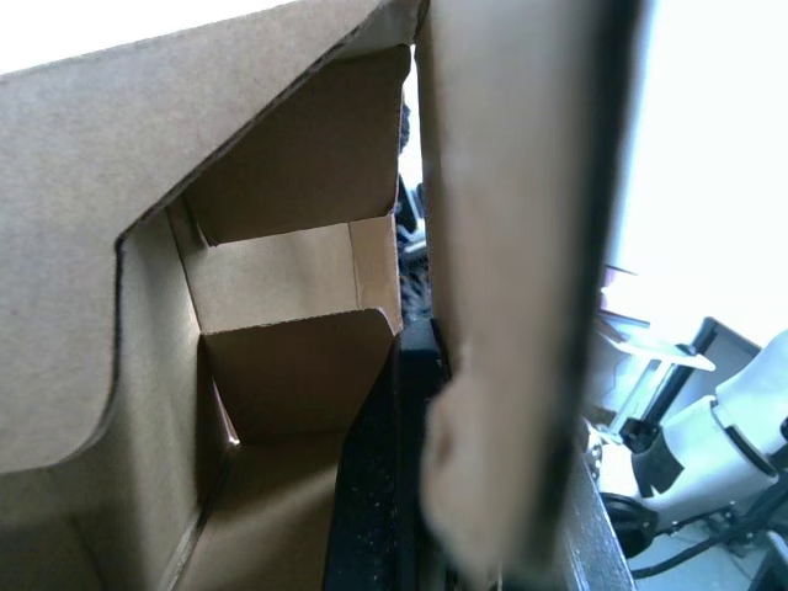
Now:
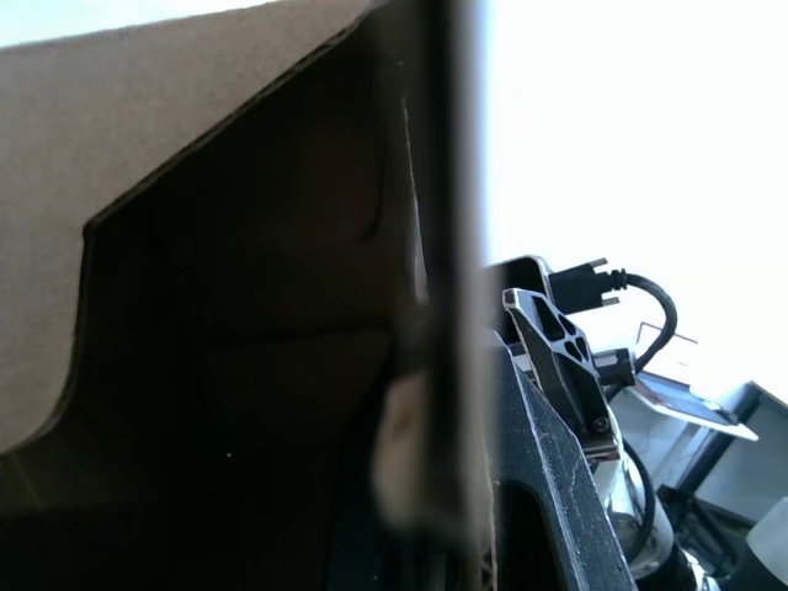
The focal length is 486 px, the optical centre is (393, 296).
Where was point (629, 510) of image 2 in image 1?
hidden
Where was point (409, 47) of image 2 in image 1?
moved
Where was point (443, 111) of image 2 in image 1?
moved
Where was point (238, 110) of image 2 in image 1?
on the gripper
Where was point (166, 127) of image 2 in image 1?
on the gripper
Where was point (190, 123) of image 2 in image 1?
on the gripper
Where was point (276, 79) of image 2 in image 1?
on the gripper
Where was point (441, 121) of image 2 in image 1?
moved
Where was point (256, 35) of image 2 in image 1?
on the gripper
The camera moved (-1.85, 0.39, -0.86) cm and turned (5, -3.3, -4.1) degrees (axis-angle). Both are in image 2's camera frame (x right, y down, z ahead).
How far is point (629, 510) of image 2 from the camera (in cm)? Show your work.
Same point in image 1: hidden, so can't triangulate
Estimated depth ≈ 24.1 cm
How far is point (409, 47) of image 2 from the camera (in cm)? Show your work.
Same point in image 1: it moved, so can't triangulate
Estimated depth ≈ 8.5 cm
